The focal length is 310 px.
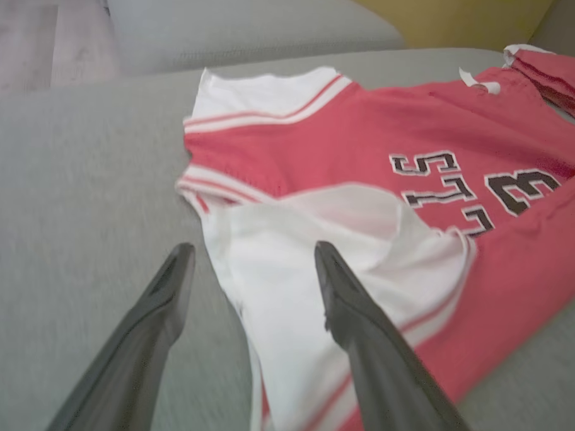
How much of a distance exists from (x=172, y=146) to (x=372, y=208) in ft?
0.49

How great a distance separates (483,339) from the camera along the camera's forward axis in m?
0.16

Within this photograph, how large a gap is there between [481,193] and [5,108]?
1.319 ft

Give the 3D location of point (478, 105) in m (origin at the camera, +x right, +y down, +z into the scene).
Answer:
(0.175, -0.101, 0.303)

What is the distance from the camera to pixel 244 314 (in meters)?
0.15

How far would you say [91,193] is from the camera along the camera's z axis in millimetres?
184

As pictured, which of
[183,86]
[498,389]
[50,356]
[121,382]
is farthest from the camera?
[183,86]

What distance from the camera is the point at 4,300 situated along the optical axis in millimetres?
132

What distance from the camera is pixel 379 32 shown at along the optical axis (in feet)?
2.14

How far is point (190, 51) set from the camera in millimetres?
488

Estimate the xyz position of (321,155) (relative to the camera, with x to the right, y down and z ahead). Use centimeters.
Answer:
(2.4, -4.4, 23.1)

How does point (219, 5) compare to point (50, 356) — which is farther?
point (219, 5)

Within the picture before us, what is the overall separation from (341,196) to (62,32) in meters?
1.79

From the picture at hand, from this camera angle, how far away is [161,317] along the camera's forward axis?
0.236 ft

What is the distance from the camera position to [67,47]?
1222mm

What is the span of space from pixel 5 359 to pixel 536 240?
29.8 cm

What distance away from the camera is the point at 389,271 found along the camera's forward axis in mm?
161

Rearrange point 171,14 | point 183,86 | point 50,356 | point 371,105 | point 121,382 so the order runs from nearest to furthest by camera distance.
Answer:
point 121,382 → point 50,356 → point 371,105 → point 183,86 → point 171,14

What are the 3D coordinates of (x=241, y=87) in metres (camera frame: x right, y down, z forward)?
(-0.043, -0.119, 0.286)

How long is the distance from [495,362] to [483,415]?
28 millimetres

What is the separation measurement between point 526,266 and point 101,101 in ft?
1.14

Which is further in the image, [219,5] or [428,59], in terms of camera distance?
[219,5]
